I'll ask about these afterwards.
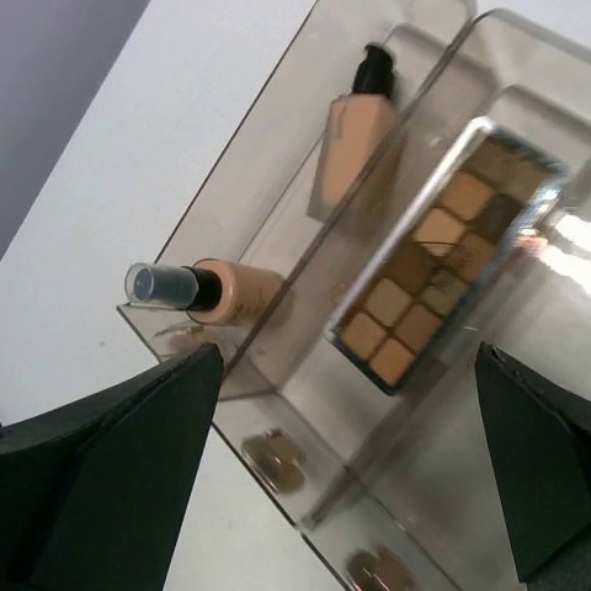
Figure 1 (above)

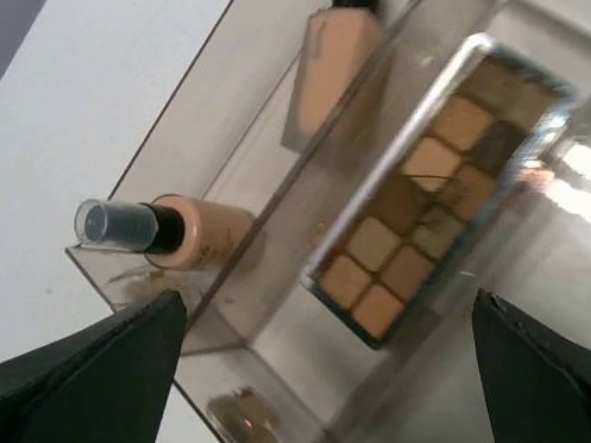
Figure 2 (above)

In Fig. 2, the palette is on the right.
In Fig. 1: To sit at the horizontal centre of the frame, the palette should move left.
